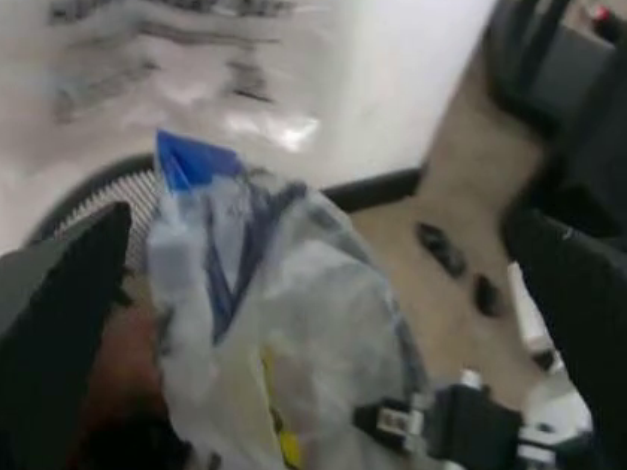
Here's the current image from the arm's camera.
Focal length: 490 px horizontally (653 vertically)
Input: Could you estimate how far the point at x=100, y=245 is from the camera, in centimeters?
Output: About 10.5 centimeters
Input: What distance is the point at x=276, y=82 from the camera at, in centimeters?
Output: About 47.8 centimeters
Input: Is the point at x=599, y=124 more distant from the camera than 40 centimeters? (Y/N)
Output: Y
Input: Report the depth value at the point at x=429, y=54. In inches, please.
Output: About 27.3 inches
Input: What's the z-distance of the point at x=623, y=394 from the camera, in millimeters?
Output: About 91 millimeters
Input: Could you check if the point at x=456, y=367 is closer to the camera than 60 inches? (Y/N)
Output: Y
